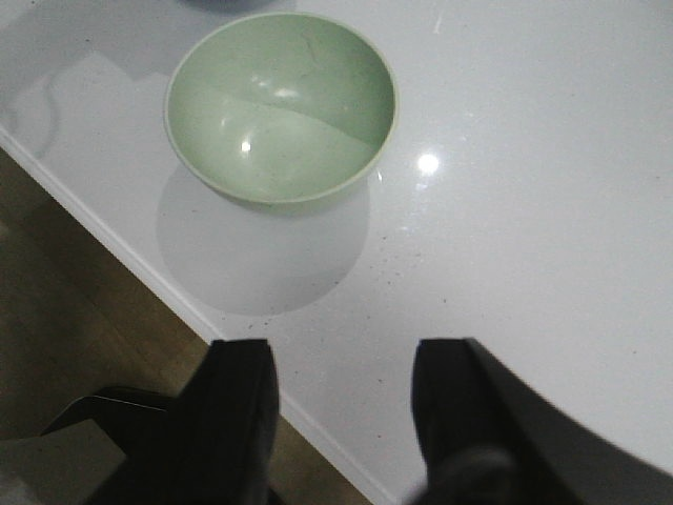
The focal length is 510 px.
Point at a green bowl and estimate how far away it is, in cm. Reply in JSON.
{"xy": [279, 115], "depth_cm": 34.3}
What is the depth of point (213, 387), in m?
0.093
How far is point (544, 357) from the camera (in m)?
0.291
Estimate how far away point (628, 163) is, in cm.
34.1
